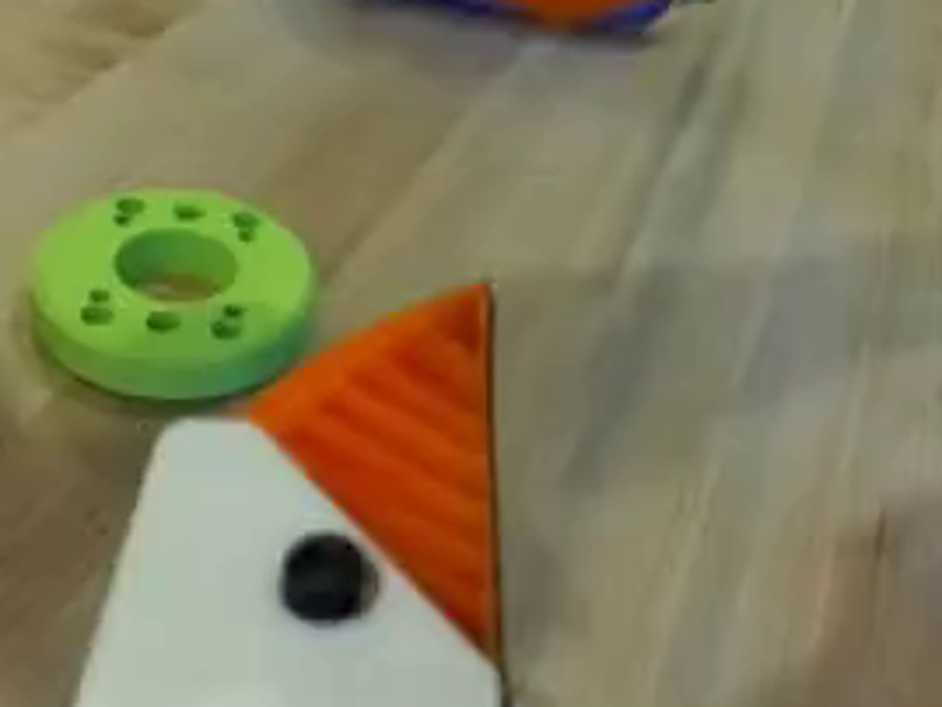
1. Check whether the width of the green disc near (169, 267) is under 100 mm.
yes
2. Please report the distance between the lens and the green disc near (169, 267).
0.423 m
